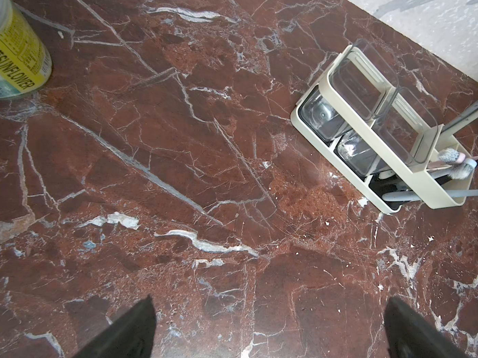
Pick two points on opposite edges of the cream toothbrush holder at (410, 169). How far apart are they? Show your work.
Physical size: about 22.6 cm
Opposite edges: (321, 74), (448, 206)
Apparent size = sqrt((448 - 321)^2 + (206 - 74)^2) = 183 px
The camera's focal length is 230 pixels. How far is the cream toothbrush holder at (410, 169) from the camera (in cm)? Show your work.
Distance from the camera = focal length * physical size / apparent size = 230 * 22.6 / 183 = 28.4 cm
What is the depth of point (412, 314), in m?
0.080
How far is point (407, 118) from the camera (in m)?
0.309
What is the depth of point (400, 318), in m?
0.083
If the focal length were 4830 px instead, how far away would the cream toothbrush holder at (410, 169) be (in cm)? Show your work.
Distance from the camera = focal length * physical size / apparent size = 4830 * 22.6 / 183 = 596.5 cm
